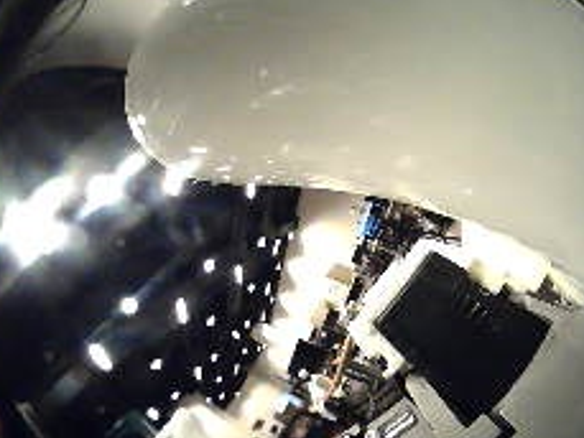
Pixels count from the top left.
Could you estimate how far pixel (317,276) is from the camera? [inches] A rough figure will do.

Roughly 229 inches from the viewpoint.

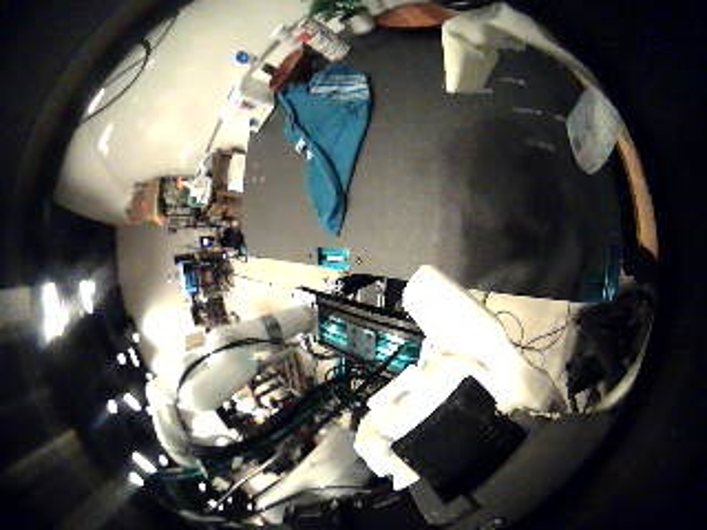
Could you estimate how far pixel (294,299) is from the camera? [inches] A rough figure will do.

Roughly 23 inches from the viewpoint.

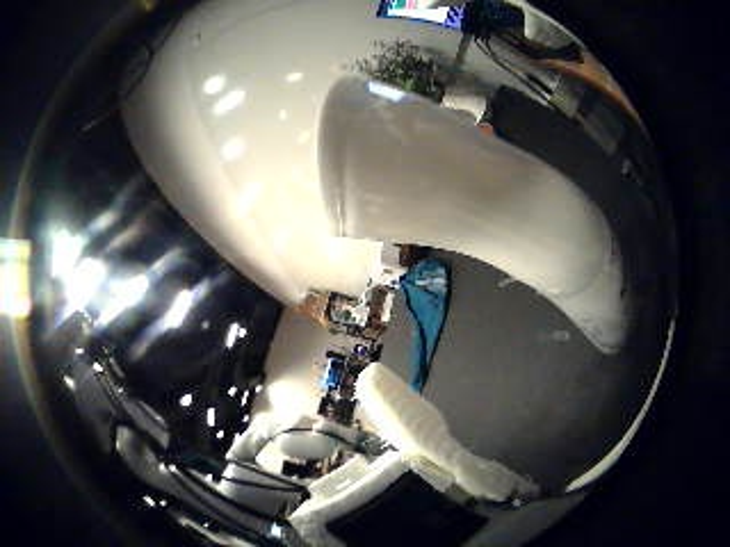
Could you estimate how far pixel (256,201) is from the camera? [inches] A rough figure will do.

Roughly 52 inches from the viewpoint.

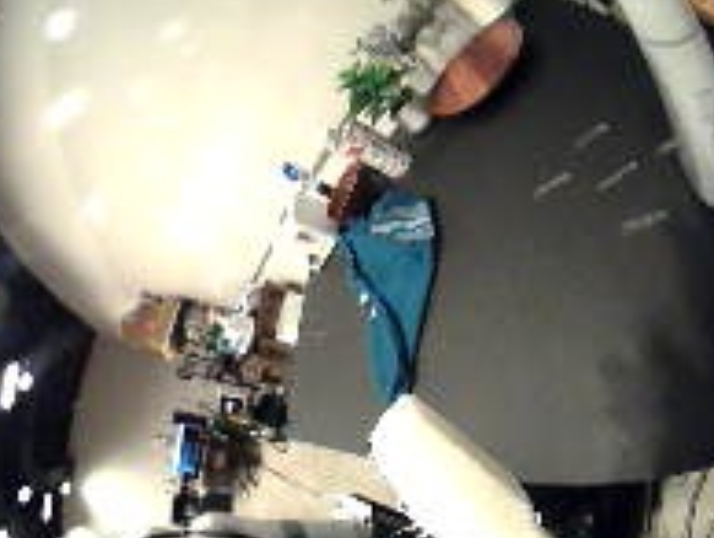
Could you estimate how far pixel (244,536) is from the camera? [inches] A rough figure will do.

Roughly 13 inches from the viewpoint.

